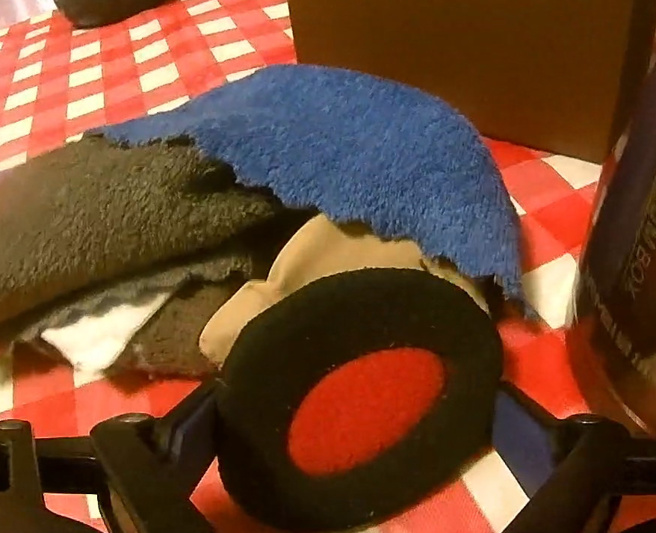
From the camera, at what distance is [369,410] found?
0.462 ft

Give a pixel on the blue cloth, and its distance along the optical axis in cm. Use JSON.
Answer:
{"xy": [360, 145], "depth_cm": 16.8}

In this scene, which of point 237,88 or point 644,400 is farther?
point 237,88

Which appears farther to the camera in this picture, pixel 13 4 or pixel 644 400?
pixel 13 4

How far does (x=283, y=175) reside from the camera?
167 millimetres

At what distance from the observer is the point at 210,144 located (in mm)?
167

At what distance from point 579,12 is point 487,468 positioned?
0.171 metres

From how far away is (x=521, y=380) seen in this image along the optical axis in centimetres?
16.4

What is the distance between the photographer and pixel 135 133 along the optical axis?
18.0 centimetres

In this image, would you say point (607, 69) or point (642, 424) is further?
point (607, 69)

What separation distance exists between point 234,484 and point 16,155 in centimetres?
27.5

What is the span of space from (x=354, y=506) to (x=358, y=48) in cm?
20.7

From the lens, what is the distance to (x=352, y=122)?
173 mm

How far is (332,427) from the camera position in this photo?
0.138 m

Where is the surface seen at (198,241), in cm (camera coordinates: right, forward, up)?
(-4.0, 17.1, 0.8)

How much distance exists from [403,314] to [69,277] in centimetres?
10.4

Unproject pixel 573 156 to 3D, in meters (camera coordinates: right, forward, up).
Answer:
(0.113, 0.237, 0.051)

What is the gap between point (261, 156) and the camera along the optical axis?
0.551 ft
